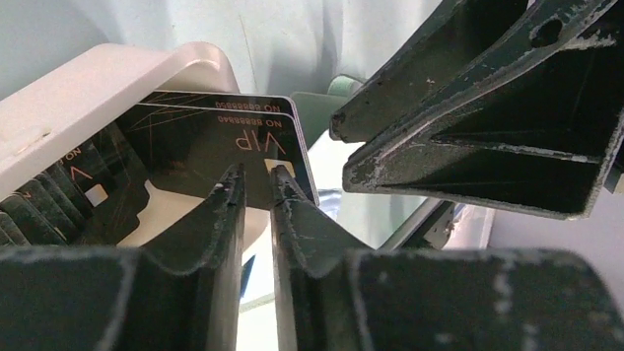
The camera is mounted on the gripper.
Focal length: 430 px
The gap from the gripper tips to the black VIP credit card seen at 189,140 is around 3.3 cm.
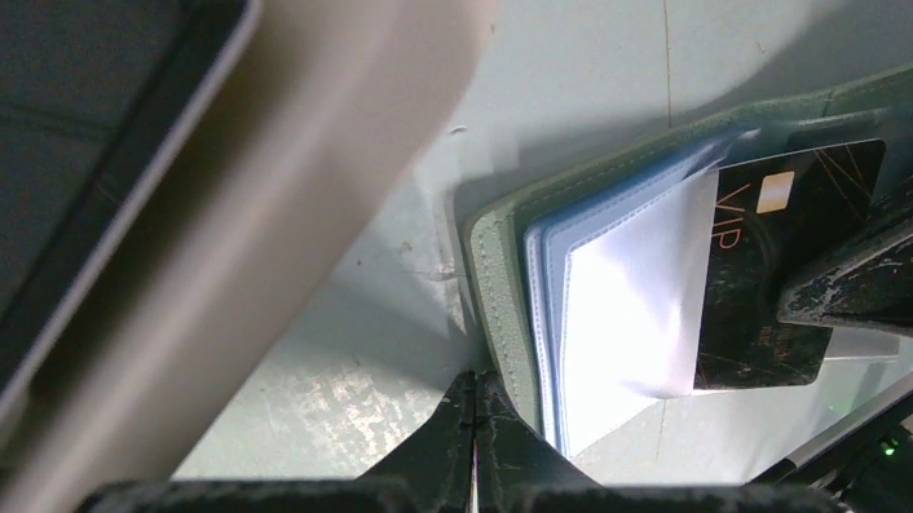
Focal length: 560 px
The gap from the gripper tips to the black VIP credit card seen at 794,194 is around 9.7 cm.
